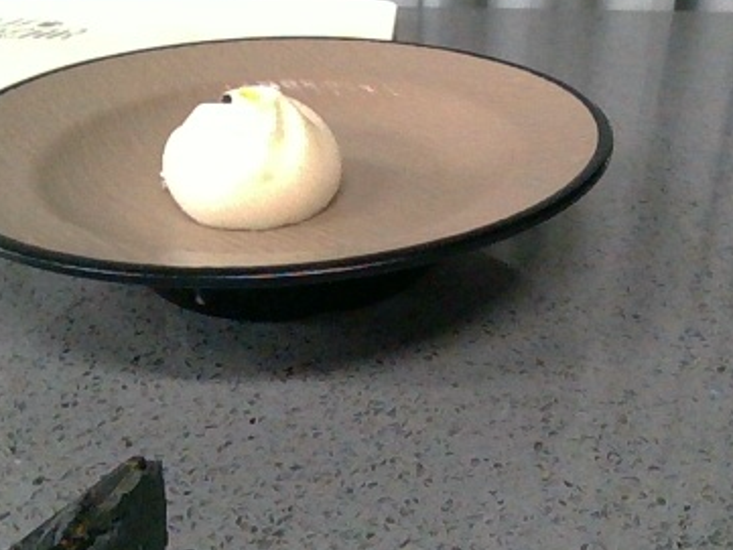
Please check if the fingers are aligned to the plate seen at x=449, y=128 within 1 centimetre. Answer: no
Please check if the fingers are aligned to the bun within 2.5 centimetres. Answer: no
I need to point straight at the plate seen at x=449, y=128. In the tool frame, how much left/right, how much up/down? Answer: 0.7 centimetres right, 3.2 centimetres down
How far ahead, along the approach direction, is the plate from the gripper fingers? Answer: 23.9 centimetres
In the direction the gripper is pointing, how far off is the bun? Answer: 15.7 centimetres
